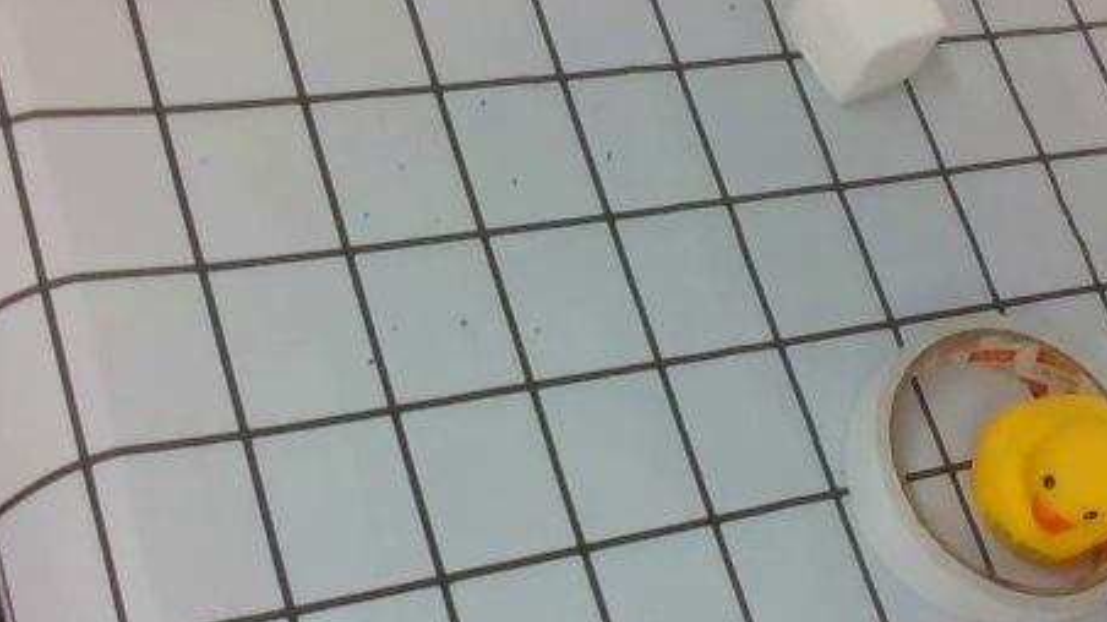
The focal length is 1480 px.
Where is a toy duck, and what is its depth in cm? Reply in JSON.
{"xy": [1051, 468], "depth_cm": 38.2}
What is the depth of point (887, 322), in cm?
40.0
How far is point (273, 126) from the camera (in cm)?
36.4
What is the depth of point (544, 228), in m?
0.376
